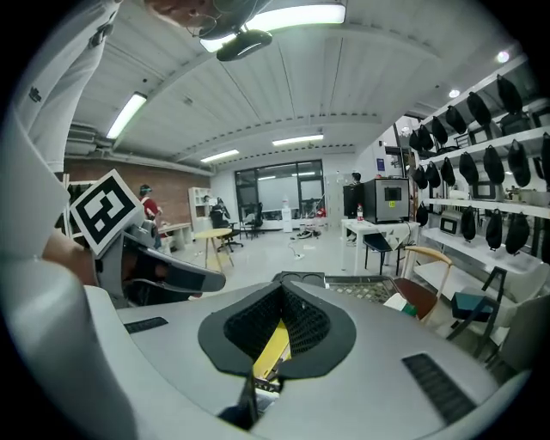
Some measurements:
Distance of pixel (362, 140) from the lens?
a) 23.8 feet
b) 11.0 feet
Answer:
b) 11.0 feet
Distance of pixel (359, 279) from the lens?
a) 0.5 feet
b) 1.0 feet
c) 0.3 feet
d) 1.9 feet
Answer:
d) 1.9 feet
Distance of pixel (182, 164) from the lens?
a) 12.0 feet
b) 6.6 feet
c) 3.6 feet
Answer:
a) 12.0 feet
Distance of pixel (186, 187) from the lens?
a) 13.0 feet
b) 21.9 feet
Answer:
a) 13.0 feet
